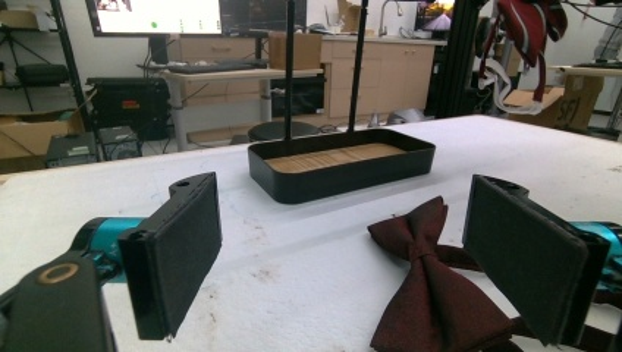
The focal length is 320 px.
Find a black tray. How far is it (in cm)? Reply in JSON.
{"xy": [297, 187], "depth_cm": 28.3}
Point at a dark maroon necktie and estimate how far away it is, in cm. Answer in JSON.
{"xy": [442, 317], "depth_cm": 14.5}
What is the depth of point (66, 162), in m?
1.223
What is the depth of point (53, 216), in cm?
26.1
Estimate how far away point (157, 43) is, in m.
1.592
